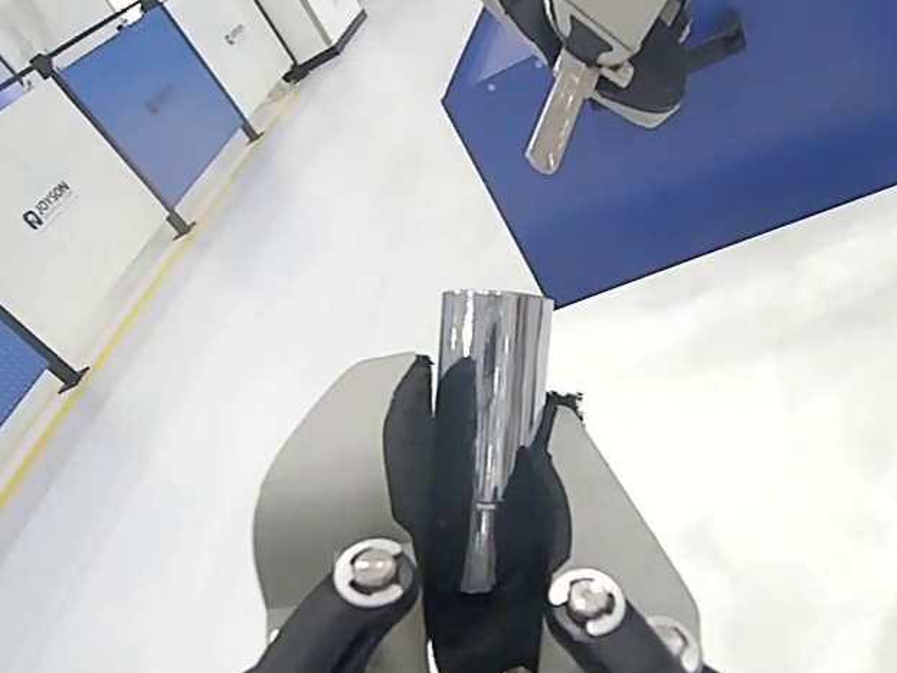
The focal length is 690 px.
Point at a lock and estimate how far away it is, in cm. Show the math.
Pixel: (494, 404)
Endpoints: (473, 591), (498, 291)
Size in pixels = sqrt((498 - 473)^2 + (591 - 291)^2) = 301 px
True size: about 5.0 cm
Distance from the camera = focal length * true size / size in pixels = 690 * 5.0 / 301 = 11.5 cm
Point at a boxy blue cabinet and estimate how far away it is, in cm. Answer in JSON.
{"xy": [703, 146], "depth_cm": 64.8}
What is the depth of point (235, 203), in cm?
414.6
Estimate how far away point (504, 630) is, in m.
0.108
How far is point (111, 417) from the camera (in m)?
2.775
